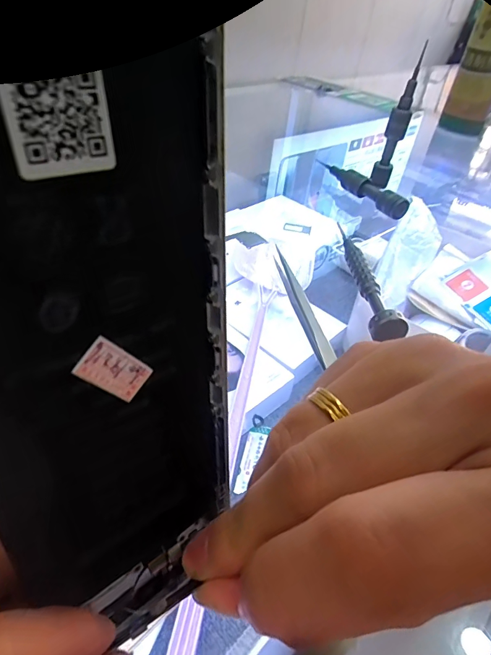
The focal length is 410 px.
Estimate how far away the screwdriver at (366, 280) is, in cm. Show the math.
Opposite edges: (338, 224), (377, 341)
Real size across the line of sight ~ 7.5 cm
Apparent size = sqrt((377 - 338)**2 + (341 - 224)**2) = 123 px
Depth = focal length * real size / apparent size = 410 * 7.5 / 123 = 25.0 cm
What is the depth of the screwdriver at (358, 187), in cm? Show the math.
Opposite edges: (318, 162), (406, 212)
Real size across the line of sight ~ 8.8 cm
Apparent size = sqrt((406 - 318)**2 + (212 - 162)**2) = 101 px
Depth = focal length * real size / apparent size = 410 * 8.8 / 101 = 35.7 cm
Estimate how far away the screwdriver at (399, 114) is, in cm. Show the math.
Opposite edges: (426, 40), (377, 187)
Real size across the line of sight ~ 13.2 cm
Apparent size = sqrt((426 - 377)**2 + (187 - 40)**2) = 155 px
Depth = focal length * real size / apparent size = 410 * 13.2 / 155 = 34.9 cm
